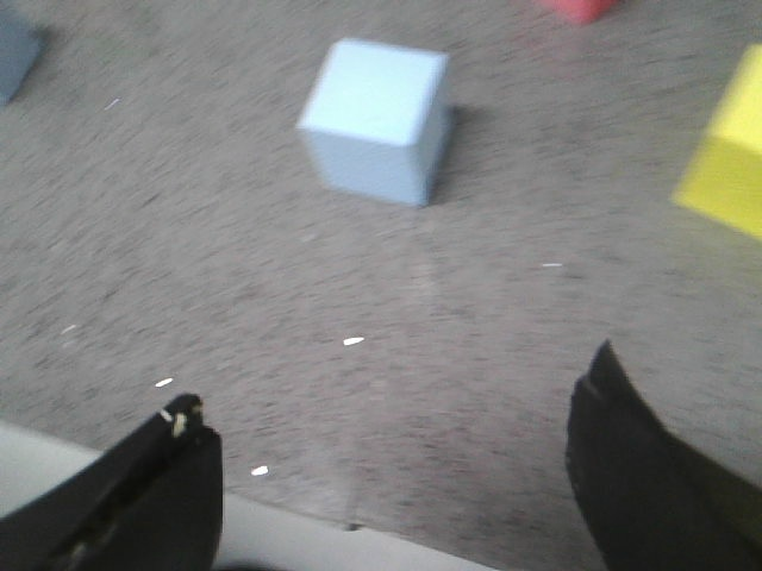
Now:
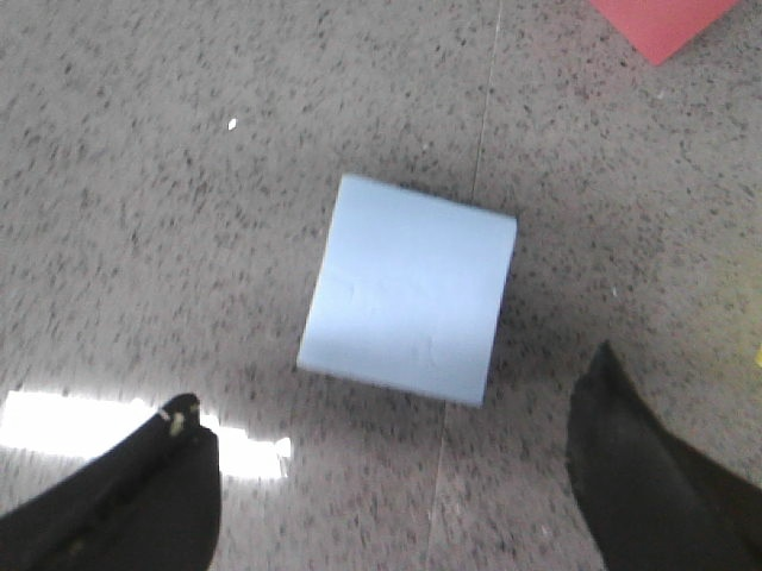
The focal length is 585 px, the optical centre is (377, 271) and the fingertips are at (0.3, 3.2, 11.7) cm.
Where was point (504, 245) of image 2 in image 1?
[433, 67]
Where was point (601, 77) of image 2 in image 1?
[540, 34]
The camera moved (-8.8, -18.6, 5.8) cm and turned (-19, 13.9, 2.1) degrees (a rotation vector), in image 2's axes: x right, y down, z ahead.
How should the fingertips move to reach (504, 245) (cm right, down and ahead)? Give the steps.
Match in image 1: (433, 67)
Lens distortion: small
With the camera's turn undone = (433, 67) rotated by (19, -13.9, -2.1) degrees = (272, -193)
Shift in y = -193 − 245 = -438 px
Pixels from centre = -193 − 271 = -464 px
Depth = (focal length × move down − pixels from centre × move ahead) ÷ shift = (585 × (-18.6) − (-464) × 5.8) ÷ (-438) = (-10881 − (-2691.2)) ÷ (-438) = -8189.8 ÷ (-438) = 18.7 cm
Right of the camera = (x − centre x) × depth ÷ focal length = (504 − 377) × 18.7 ÷ 585 = 4.1 cm
Down from the camera = (y − centre y) × depth ÷ focal length = (245 − 271) × 18.7 ÷ 585 = -0.8 cm
Offset = (right, down, depth) − fingertips = (4.1, -0.8, 18.7) − (0.3, 3.2, 11.7) = (3.8, -4.0, 7.0) cm
Between the fingers? no
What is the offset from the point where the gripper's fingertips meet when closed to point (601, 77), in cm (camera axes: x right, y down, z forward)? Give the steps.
Match in image 1: (540, 34)
Lens distortion: small
With the camera's turn undone = (540, 34) rotated by (19, -13.9, -2.1) degrees = (398, -227)
Shift in y = -227 − 77 = -304 px
Pixels from centre = -227 − 271 = -498 px
Depth = (focal length × move down − pixels from centre × move ahead) ÷ shift = (585 × (-18.6) − (-498) × 5.8) ÷ (-304) = (-10881 − (-2888.4)) ÷ (-304) = -7992.6 ÷ (-304) = 26.3 cm
Right of the camera = (x − centre x) × depth ÷ focal length = (601 − 377) × 26.3 ÷ 585 = 10.1 cm
Down from the camera = (y − centre y) × depth ÷ focal length = (77 − 271) × 26.3 ÷ 585 = -8.7 cm
Offset = (right, down, depth) − fingertips = (10.1, -8.7, 26.3) − (0.3, 3.2, 11.7) = (9.8, -11.9, 14.6) cm
Between the fingers? no
